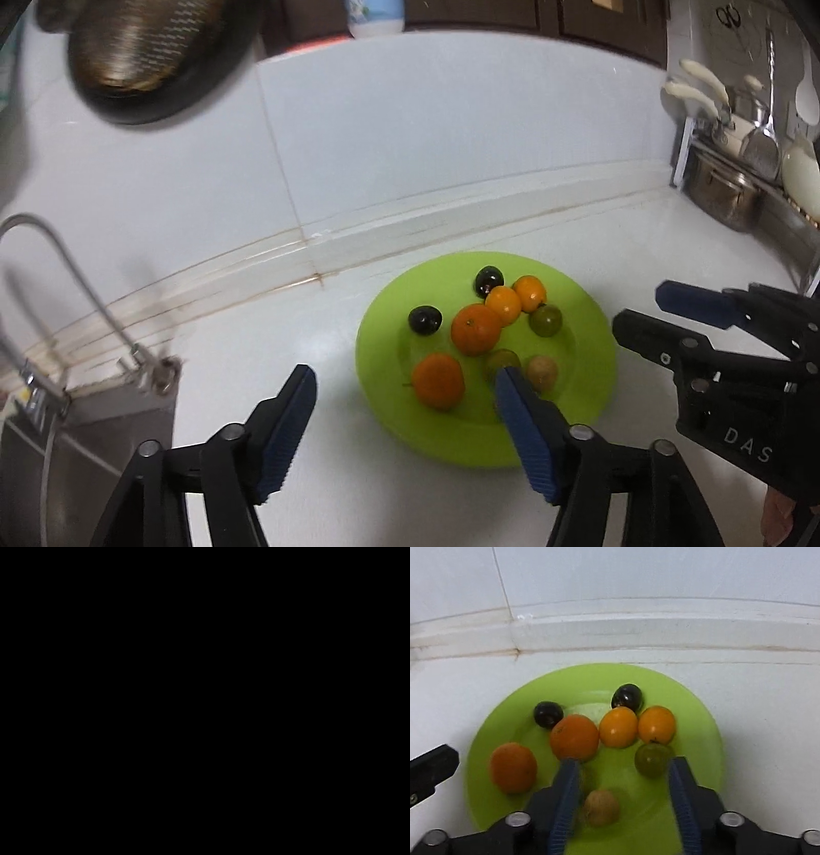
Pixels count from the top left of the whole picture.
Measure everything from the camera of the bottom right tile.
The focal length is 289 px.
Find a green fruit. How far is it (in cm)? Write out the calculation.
Position in the image: (654, 760)
Edges: (643, 776), (659, 744)
Apparent size = √((659 - 643)² + (776 - 744)²) = 36 px
Actual size ≈ 2.7 cm
Depth = focal length · actual size / apparent size = 289 · 2.7 / 36 = 21.7 cm
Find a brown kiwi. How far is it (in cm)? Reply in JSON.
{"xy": [602, 808], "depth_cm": 18.2}
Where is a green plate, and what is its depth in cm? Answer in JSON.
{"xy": [651, 841], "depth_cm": 17.1}
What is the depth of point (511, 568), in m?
0.307
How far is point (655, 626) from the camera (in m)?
0.336
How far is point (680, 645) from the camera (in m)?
0.349
